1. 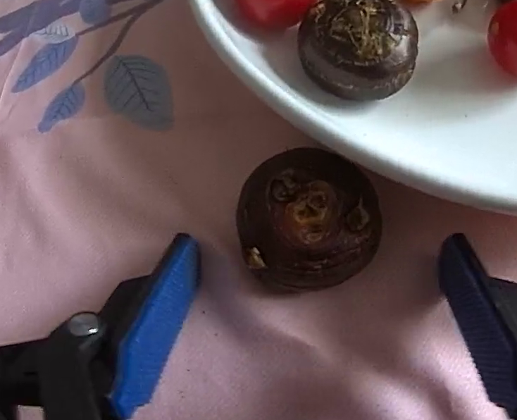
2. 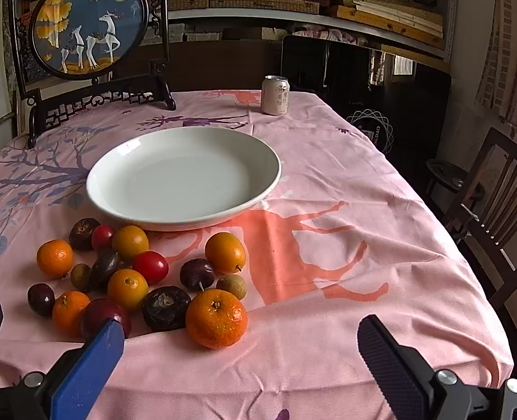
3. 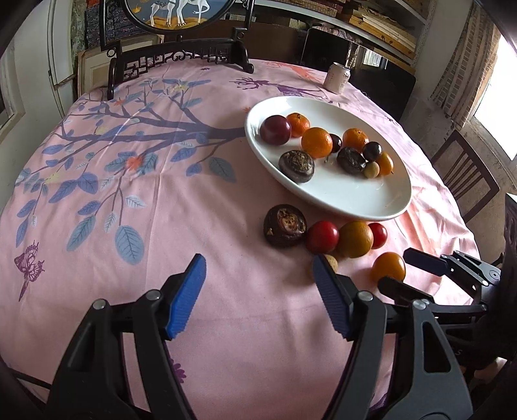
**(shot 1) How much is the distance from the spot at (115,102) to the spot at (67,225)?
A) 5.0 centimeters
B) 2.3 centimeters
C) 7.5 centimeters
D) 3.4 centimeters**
A) 5.0 centimeters

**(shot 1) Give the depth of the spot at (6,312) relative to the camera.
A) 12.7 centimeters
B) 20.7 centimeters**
A) 12.7 centimeters

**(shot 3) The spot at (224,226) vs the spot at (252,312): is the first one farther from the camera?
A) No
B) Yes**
B) Yes

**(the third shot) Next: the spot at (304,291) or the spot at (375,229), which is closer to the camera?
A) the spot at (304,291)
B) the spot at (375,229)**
A) the spot at (304,291)

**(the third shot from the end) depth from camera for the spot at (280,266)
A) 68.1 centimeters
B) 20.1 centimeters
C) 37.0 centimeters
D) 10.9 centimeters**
D) 10.9 centimeters

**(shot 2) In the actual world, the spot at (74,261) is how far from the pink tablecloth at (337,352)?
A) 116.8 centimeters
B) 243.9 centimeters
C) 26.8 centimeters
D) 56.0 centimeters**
C) 26.8 centimeters

